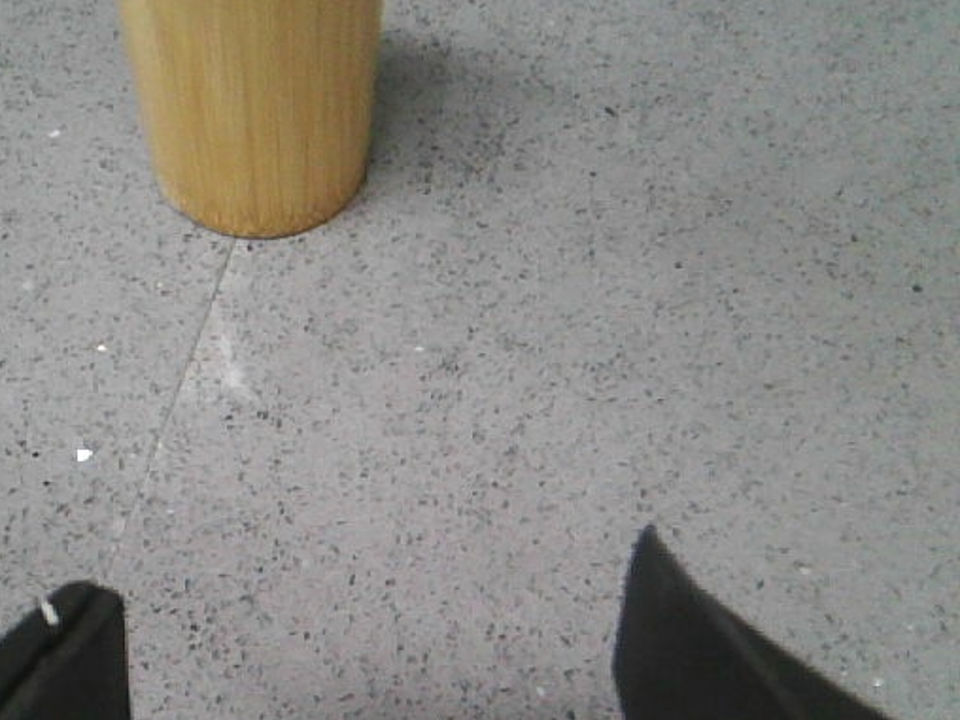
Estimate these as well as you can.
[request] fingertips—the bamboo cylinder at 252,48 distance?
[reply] 19.1 cm.
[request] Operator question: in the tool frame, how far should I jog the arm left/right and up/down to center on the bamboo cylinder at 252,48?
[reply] Left 3.1 cm; up 6.8 cm.
